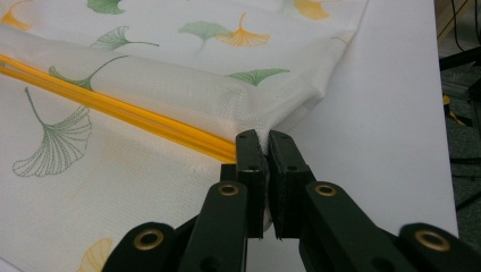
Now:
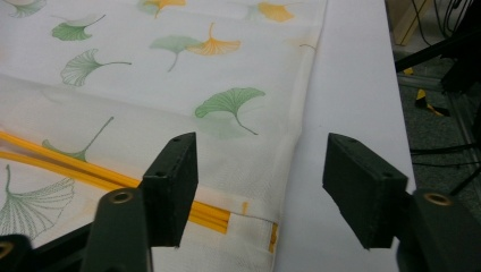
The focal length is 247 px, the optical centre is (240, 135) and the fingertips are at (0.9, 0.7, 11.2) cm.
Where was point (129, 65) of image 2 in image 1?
[157, 46]
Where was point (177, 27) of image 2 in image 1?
[206, 13]
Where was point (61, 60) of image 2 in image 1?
[93, 32]
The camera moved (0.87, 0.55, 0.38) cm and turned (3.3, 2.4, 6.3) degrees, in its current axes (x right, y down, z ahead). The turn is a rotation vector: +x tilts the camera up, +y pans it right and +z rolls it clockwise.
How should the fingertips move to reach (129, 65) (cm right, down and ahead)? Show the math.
In image 1: (157, 46)
Lens distortion: small, but the parallax is too slight for a reliable depth
Depth by eye ≈ 23.2 cm
Right of the camera = (x − centre x) × depth ÷ focal length = (129 − 240) × 23.2 ÷ 247 = -10.4 cm
Down from the camera = (y − centre y) × depth ÷ focal length = (65 − 135) × 23.2 ÷ 247 = -6.6 cm
From the fingertips = (right, down, depth) − fingertips = (-10.4, -6.6, 23.2) − (0.9, 0.7, 11.2) = (-11.3, -7.3, 12.0) cm
Between the fingers? no
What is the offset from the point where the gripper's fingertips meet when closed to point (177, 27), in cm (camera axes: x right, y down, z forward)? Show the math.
In image 1: (206, 13)
Lens distortion: small
Without the rotation = (206, 13) rotated by (-3.3, -2.4, -6.3) degrees = (184, 34)
Disparity in x = 184 − 177 = 7 px, too small to triangulate
Depth by eye ≈ 27.3 cm
Right of the camera = (x − centre x) × depth ÷ focal length = (177 − 240) × 27.3 ÷ 247 = -7.0 cm
Down from the camera = (y − centre y) × depth ÷ focal length = (27 − 135) × 27.3 ÷ 247 = -11.9 cm
From the fingertips = (right, down, depth) − fingertips = (-7.0, -11.9, 27.3) − (0.9, 0.7, 11.2) = (-7.9, -12.6, 16.1) cm
Between the fingers? no
